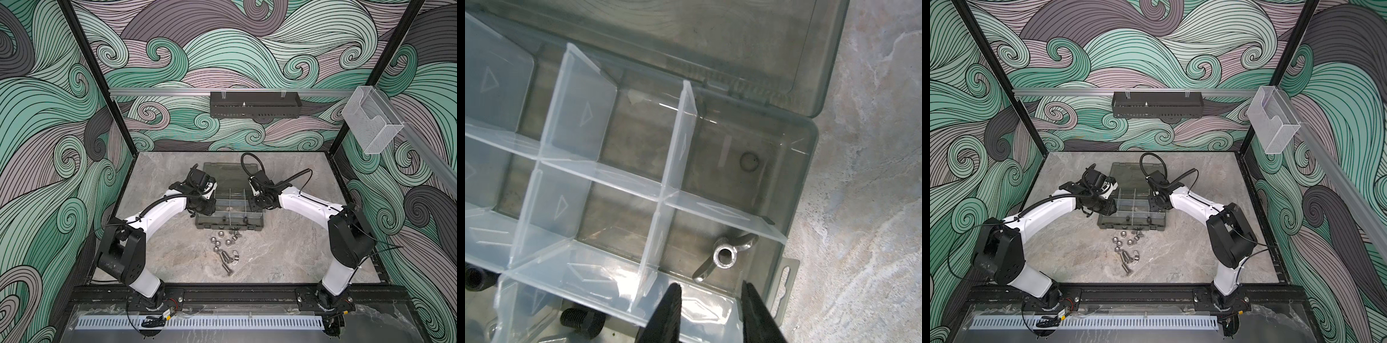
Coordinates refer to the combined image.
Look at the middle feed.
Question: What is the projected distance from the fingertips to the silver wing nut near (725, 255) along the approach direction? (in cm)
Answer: 5.6 cm

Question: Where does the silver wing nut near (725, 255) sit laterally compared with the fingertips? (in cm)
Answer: right 1.4 cm

